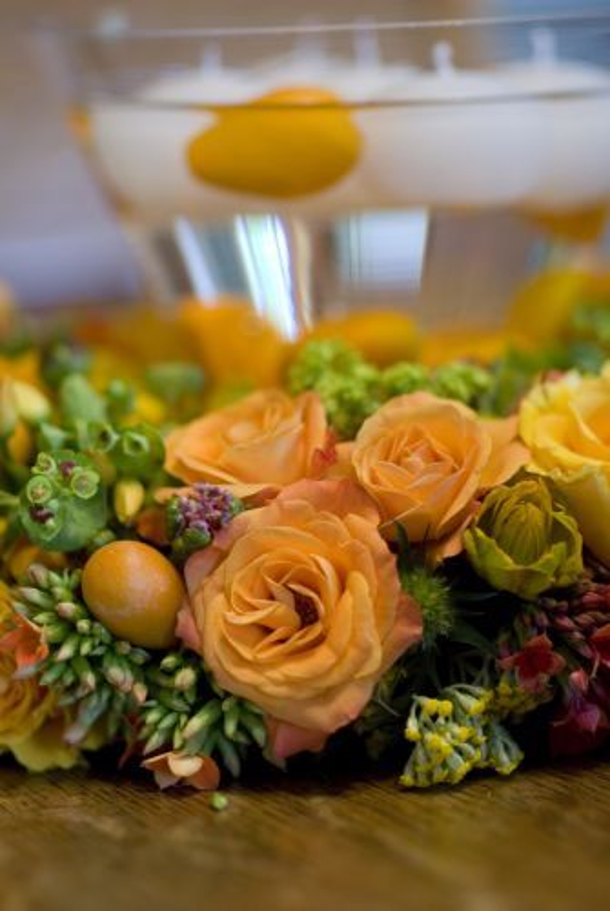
<question>How far is the round orange fruit at [133, 593] from me, looking through this camera? Answer in centimeters.</question>
<answer>It's 44.1 centimeters away.</answer>
<question>Can you tell how much farther the camera is from the yellow citrus fruit in water at [279, 144] than from the peach rose at [299, 609]? Answer in centimeters.</question>
<answer>It's 11.2 centimeters deeper.</answer>
<question>I'd like the distance from the camera to the white candle at [452, 141]. Answer in centimeters.</question>
<answer>Looks like 54.5 centimeters.</answer>
